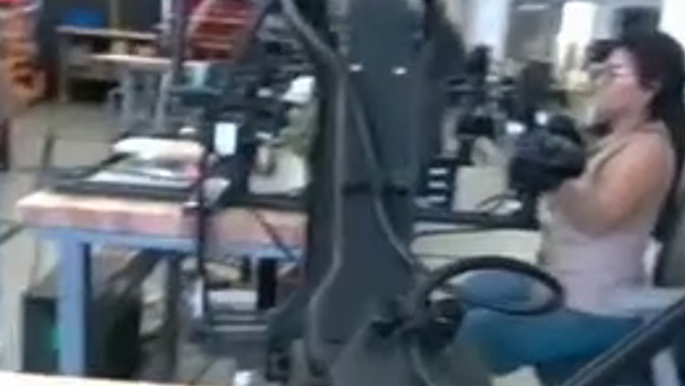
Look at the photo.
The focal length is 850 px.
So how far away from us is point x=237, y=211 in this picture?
170 centimetres or so.
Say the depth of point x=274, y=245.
About 164 centimetres.
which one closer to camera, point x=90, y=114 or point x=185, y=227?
That would be point x=185, y=227.
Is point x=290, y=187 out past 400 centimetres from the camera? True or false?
False.
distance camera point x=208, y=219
Its depth is about 165 centimetres.
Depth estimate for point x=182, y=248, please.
165 centimetres.
